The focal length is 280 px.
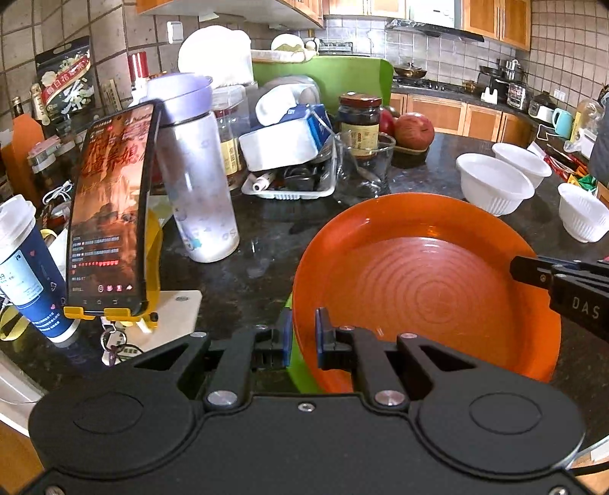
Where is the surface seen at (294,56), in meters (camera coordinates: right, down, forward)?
(-0.028, -0.438, 0.543)

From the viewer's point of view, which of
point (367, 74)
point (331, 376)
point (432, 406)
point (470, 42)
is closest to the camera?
point (432, 406)

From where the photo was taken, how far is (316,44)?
2227mm

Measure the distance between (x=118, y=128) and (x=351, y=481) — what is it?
0.844 feet

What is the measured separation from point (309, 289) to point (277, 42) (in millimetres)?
1954

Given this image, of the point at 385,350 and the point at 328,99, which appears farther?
the point at 328,99

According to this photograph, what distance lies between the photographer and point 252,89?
1.350 ft

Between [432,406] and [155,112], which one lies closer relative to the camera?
[432,406]

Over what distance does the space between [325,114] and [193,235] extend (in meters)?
0.308

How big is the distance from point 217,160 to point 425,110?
2605 mm

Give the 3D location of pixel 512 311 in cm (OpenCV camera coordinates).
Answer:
(14.6, 4.5, 16.0)

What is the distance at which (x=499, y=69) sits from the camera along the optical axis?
6.895ft

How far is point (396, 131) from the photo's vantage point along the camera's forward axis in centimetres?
50.2

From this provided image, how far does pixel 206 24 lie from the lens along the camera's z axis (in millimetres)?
864

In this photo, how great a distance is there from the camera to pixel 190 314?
0.244 m

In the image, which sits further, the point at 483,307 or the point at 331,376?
the point at 483,307

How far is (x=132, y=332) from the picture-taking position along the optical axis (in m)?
0.221

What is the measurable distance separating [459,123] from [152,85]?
9.201 ft

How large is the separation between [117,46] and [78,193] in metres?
0.716

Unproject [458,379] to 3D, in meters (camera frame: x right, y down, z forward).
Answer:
(0.040, 0.035, 0.061)

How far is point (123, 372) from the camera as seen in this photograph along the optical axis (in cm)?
6.1

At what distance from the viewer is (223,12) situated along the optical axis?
82.9 cm

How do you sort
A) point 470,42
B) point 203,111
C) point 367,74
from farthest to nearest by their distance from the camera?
point 470,42, point 367,74, point 203,111
